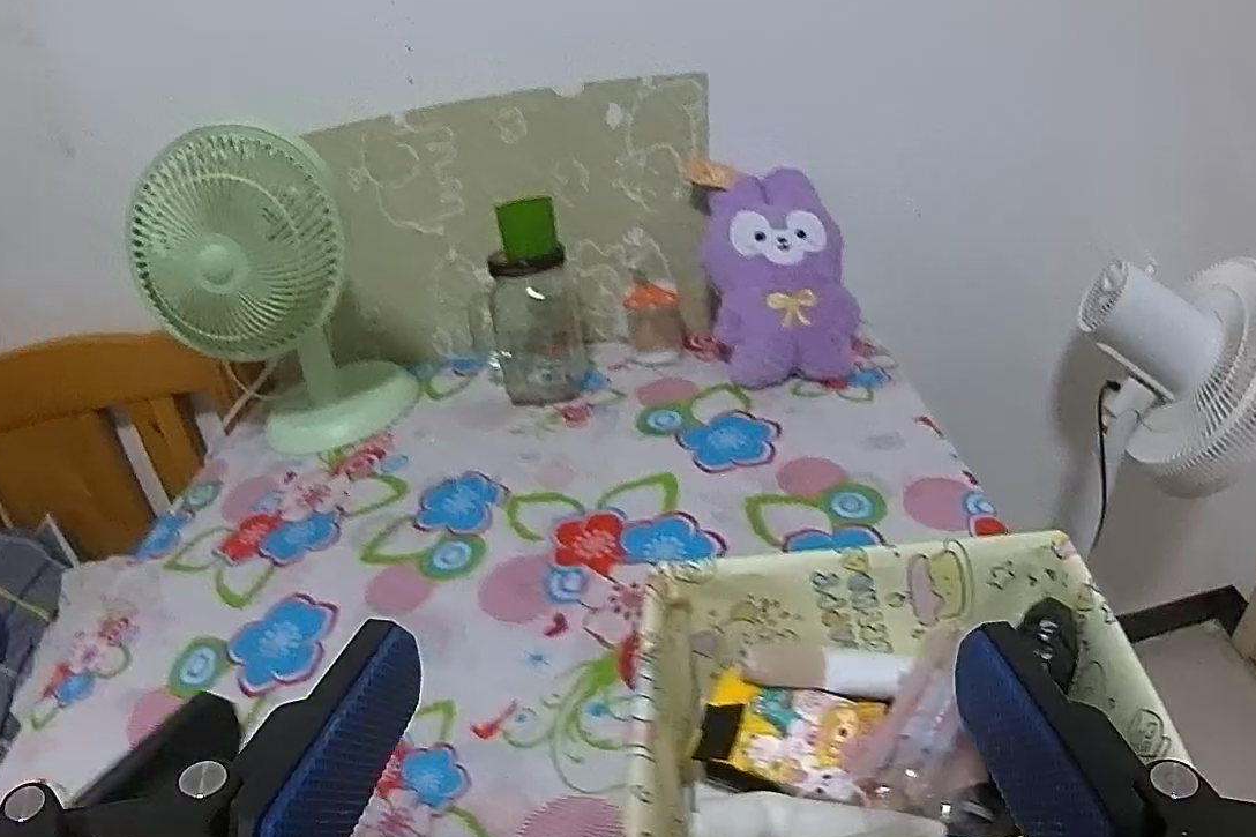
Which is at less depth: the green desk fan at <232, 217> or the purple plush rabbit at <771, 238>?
the green desk fan
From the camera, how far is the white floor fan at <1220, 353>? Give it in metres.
0.602 metres
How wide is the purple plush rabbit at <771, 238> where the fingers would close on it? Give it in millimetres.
120 millimetres
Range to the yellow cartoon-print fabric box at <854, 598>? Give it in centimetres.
30.7 centimetres
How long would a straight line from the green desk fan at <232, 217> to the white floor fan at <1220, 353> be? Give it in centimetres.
94.7 centimetres
